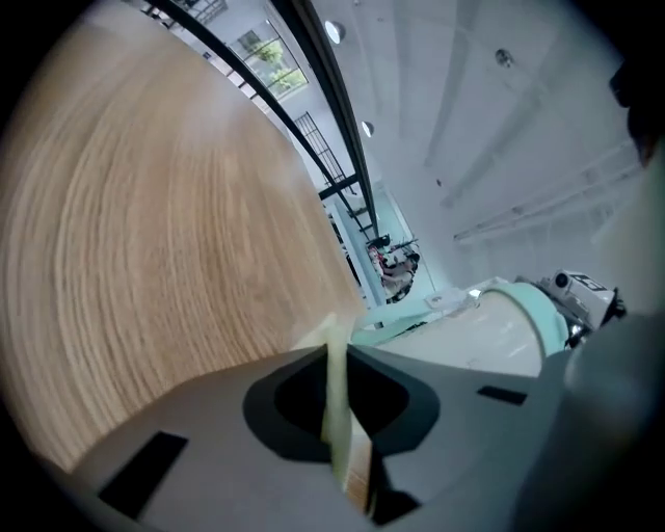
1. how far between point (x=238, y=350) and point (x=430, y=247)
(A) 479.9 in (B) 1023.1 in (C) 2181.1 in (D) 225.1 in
(D)
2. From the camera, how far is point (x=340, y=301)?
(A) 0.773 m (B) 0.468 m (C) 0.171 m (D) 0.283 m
(D)
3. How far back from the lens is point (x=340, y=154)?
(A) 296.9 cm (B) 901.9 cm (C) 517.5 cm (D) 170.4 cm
(C)
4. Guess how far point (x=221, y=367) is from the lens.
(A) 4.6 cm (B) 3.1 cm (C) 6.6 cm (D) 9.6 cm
(C)
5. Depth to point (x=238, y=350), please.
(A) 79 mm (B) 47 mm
(A)
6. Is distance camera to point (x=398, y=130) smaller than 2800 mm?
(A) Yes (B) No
(B)
